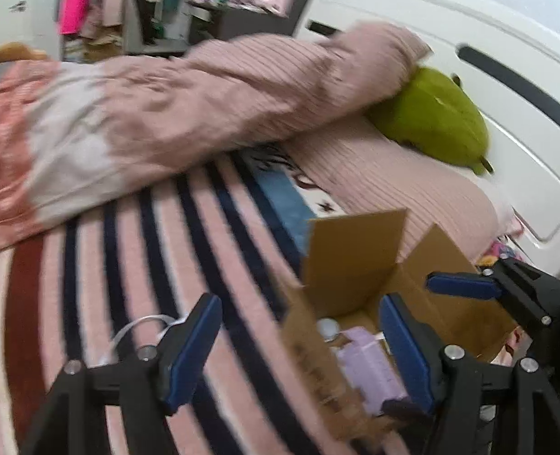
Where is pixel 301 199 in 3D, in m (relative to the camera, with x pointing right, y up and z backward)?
(0.041, 0.054, -0.528)

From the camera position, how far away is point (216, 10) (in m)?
1.078

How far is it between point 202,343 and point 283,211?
404 millimetres

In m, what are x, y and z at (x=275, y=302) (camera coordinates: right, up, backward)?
(-0.007, -0.100, -0.363)

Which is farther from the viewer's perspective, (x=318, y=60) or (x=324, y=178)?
(x=324, y=178)

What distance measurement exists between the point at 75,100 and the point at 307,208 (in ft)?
1.558

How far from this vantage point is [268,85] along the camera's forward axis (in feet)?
1.442

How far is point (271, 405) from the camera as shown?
26.2 cm

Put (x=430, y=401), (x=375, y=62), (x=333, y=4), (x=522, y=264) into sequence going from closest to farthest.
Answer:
1. (x=430, y=401)
2. (x=522, y=264)
3. (x=375, y=62)
4. (x=333, y=4)

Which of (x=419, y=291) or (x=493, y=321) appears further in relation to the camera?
(x=419, y=291)

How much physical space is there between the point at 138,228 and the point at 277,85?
327mm

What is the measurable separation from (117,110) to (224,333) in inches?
14.81

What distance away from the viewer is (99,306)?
0.957 ft

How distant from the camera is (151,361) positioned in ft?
0.249

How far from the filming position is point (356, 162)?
0.530 metres

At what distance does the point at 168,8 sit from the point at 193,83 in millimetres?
2325

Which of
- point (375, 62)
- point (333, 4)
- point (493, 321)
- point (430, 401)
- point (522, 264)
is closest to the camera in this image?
point (430, 401)

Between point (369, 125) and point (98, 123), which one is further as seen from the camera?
point (369, 125)

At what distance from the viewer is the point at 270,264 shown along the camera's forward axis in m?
0.407

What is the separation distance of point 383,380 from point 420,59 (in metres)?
0.688

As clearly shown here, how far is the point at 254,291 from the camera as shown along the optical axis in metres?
0.367

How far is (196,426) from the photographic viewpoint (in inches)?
8.97

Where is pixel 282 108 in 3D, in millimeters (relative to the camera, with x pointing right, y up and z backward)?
(3, 206, -453)
